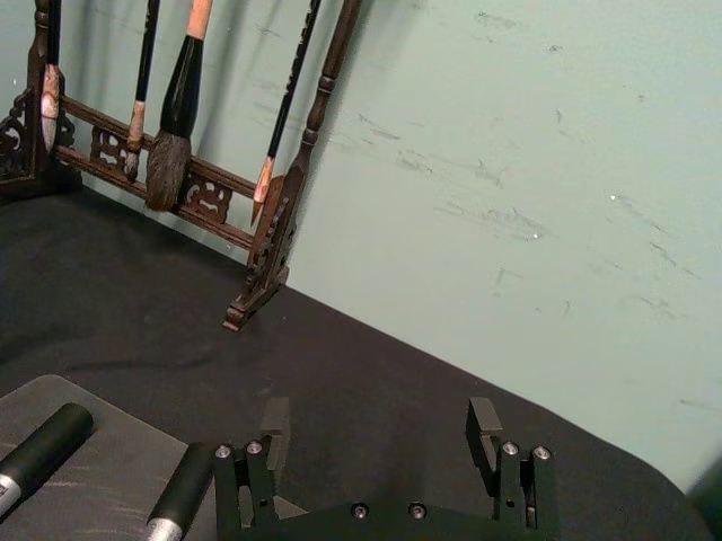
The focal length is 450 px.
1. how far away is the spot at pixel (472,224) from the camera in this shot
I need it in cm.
37.7 cm, roughly.
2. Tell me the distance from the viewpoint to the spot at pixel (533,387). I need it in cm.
41.0 cm from the camera.
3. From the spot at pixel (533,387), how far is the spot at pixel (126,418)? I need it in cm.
Somewhere around 33.5 cm.
